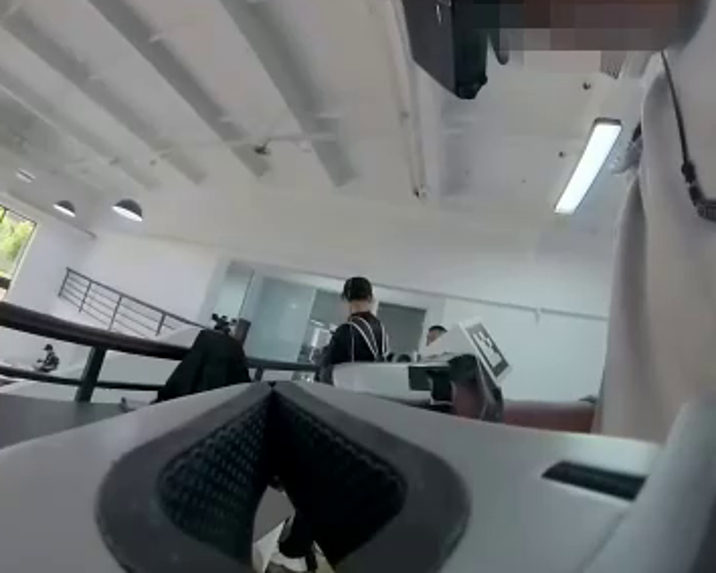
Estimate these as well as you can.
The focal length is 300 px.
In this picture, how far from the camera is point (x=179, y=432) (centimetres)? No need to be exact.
Approximately 7 cm.
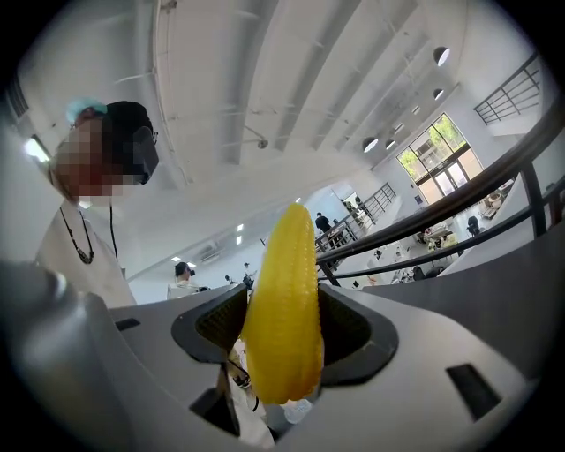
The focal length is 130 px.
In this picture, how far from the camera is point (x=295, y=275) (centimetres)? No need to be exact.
Approximately 8 cm.
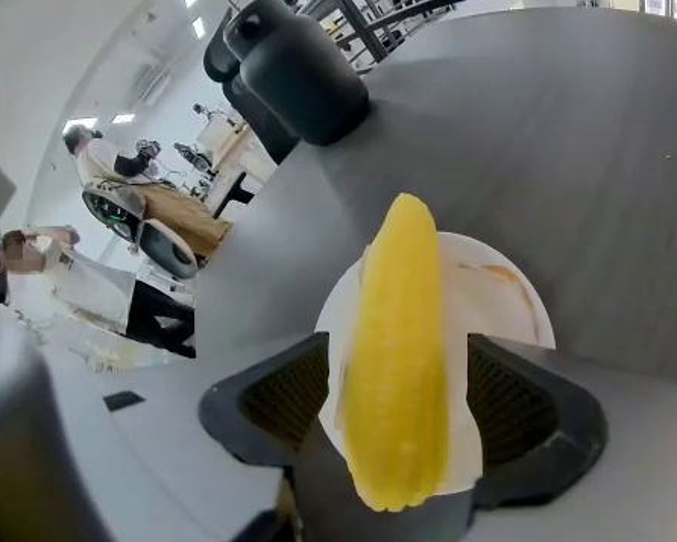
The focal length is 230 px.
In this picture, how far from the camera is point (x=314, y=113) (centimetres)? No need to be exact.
Approximately 28 cm.
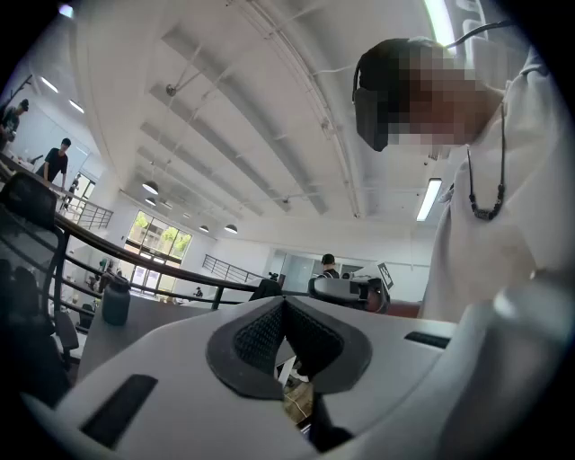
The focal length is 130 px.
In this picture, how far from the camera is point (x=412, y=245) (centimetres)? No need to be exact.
Approximately 252 cm.
